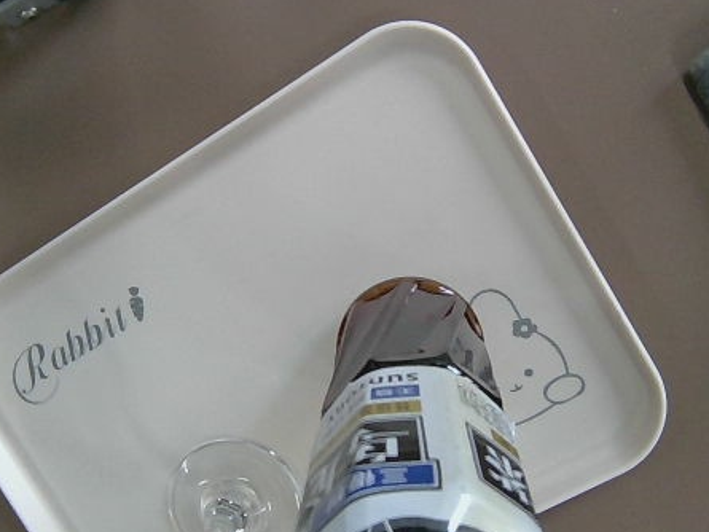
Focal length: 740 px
Prompt: How far away from the viewer does the spot at (695, 128) sit?
A. 15.7 centimeters B. 31.4 centimeters
Response: B

Prompt: what is distance between the spot at (231, 335) and the spot at (695, 128)
A. 22.9 centimeters B. 47.2 centimeters
Response: A

Prompt: What's the as-the-crow-flies distance from the spot at (222, 518) to the spot at (539, 446)?
A. 16.3 centimeters B. 68.3 centimeters C. 139.8 centimeters D. 33.4 centimeters
Response: A

Prompt: How far is the spot at (43, 394) from me, looking through this camera?
A. 38.1 centimeters B. 130.9 centimeters C. 70.7 centimeters D. 242.5 centimeters
Response: A

